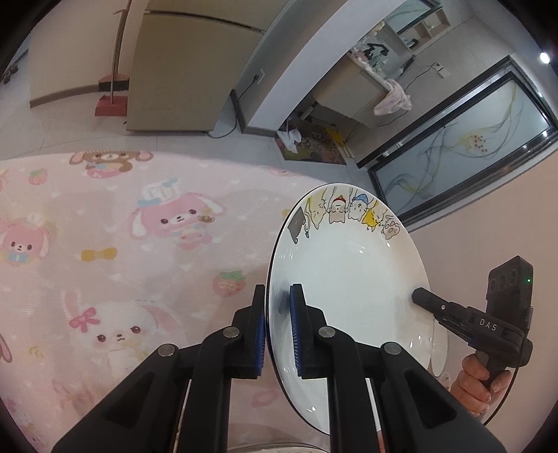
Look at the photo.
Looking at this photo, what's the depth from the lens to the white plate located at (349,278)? about 178 mm
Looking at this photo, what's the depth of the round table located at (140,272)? about 146 mm
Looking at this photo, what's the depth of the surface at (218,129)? about 1204 mm
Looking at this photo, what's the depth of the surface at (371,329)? about 174 mm
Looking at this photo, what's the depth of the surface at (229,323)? about 172 mm
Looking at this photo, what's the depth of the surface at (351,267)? about 183 mm
